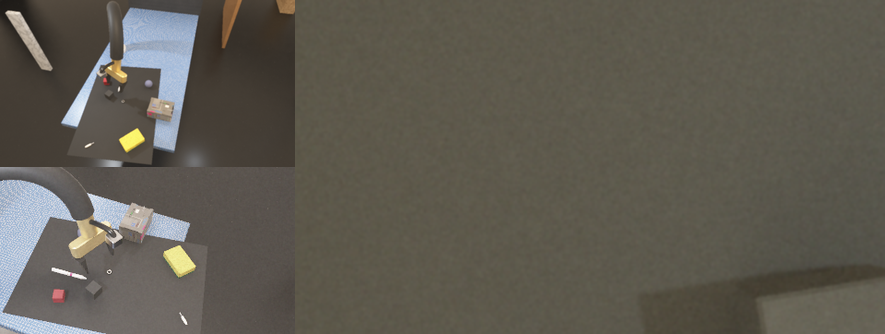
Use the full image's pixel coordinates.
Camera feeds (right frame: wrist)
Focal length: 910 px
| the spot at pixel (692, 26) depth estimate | 22.6 cm |
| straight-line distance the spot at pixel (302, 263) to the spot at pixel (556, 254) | 6.2 cm |
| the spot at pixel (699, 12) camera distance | 22.7 cm |
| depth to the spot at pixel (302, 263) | 22.5 cm |
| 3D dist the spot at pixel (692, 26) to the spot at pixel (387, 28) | 7.5 cm |
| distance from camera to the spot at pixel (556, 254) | 22.4 cm |
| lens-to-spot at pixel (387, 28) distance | 22.8 cm |
